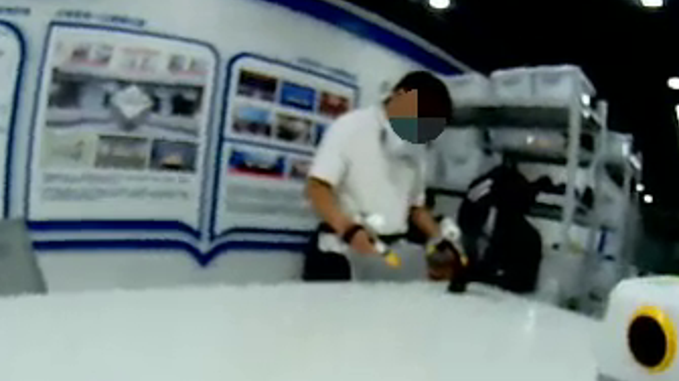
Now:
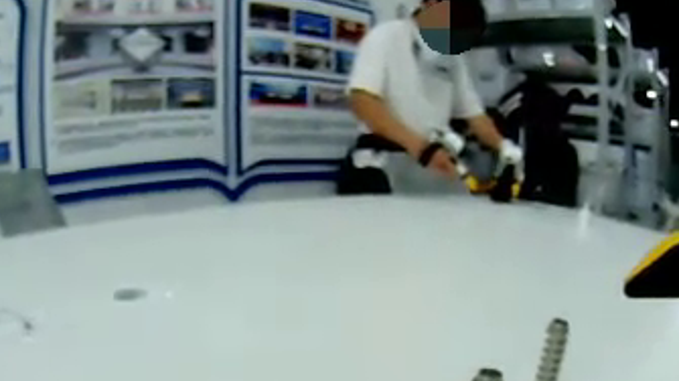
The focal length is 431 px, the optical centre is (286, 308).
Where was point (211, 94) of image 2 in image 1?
[193, 158]
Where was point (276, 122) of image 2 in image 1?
[252, 191]
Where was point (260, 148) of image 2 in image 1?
[234, 216]
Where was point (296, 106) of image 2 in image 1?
[273, 177]
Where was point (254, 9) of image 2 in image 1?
[243, 76]
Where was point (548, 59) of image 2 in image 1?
[528, 139]
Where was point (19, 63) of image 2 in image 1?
[13, 104]
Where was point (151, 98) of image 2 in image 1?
[134, 156]
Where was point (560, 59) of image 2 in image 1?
[538, 142]
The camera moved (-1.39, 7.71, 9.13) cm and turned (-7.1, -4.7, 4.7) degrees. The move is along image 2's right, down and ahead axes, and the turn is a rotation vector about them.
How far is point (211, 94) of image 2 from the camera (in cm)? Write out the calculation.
In image 1: (193, 158)
Lens distortion: too large to triangulate
Depth ≈ 203.3 cm
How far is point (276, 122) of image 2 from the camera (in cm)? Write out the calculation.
In image 1: (252, 191)
Lens distortion: too large to triangulate
Depth ≈ 227.9 cm
